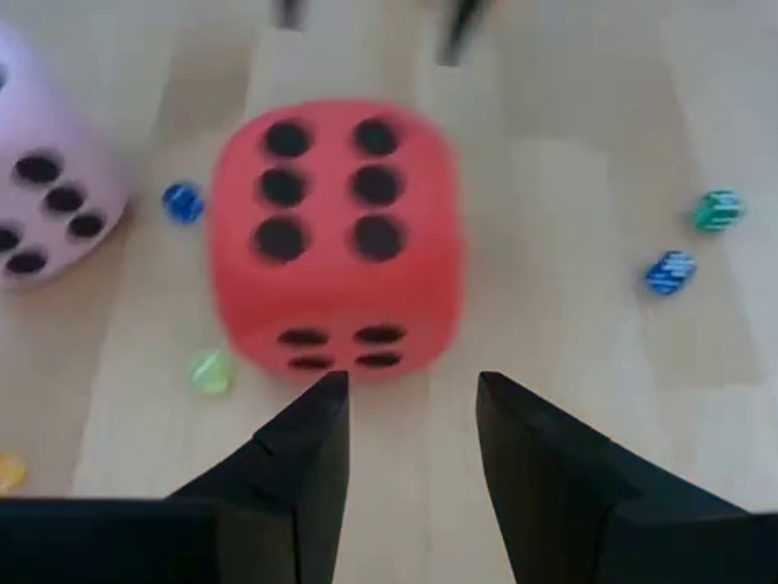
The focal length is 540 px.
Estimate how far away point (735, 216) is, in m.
0.244
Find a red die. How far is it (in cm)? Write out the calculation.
Pixel: (335, 244)
Edges: (209, 243), (460, 234)
Size in the image = sqrt((460 - 209)^2 + (243 - 234)^2) = 251 px
Actual size ≈ 7.6 cm
Depth = focal length * actual size / size in the image = 540 * 7.6 / 251 = 16.4 cm
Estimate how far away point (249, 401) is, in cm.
21.9
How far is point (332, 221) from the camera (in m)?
0.160
